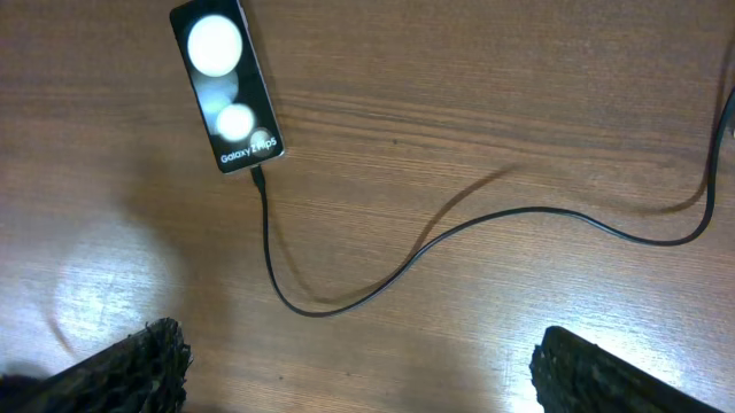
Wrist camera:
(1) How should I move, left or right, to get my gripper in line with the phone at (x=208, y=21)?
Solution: left
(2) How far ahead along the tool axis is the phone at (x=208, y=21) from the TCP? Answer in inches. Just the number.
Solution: 12.5
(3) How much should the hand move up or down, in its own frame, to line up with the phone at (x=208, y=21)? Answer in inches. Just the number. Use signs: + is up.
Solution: 3.3
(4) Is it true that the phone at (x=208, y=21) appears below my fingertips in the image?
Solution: no
